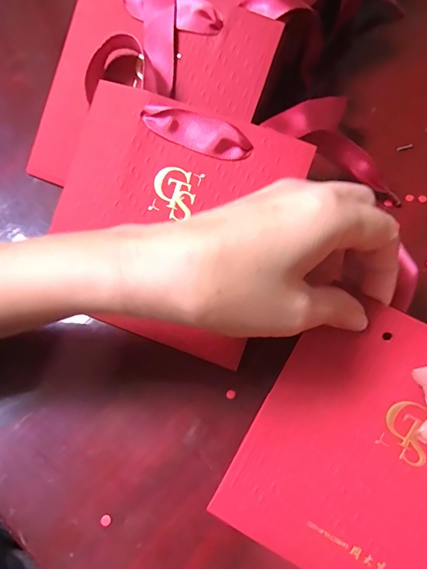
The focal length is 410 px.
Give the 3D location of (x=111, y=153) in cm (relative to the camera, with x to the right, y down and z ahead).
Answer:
(-6.2, -8.0, 25.9)

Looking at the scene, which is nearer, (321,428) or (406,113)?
(321,428)

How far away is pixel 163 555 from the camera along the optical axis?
0.693ft

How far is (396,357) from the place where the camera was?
0.20 metres

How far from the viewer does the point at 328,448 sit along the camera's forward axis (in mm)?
212

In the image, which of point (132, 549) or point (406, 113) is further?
point (406, 113)

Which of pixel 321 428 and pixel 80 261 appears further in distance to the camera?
pixel 321 428

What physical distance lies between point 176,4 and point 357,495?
304 mm

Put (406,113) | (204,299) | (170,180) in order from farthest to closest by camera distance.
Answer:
(406,113) → (170,180) → (204,299)

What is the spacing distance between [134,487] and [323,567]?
10.6 cm

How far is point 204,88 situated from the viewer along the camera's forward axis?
0.883ft

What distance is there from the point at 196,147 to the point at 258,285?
128mm

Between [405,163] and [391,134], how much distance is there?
0.084ft

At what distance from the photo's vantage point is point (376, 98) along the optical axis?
0.32 m

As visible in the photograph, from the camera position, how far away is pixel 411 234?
10.99 inches

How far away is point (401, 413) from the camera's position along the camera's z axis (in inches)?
8.17

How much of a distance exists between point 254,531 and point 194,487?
3.8 centimetres

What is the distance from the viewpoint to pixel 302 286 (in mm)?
169

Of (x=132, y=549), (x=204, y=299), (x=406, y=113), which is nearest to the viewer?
(x=204, y=299)

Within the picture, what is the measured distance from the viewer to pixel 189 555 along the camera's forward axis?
8.25 inches

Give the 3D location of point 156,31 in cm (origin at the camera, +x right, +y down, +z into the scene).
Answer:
(-3.6, -15.8, 26.7)

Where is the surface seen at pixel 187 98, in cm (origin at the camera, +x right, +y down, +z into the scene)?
(-1.7, -11.9, 27.2)

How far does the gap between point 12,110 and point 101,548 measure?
0.996 feet
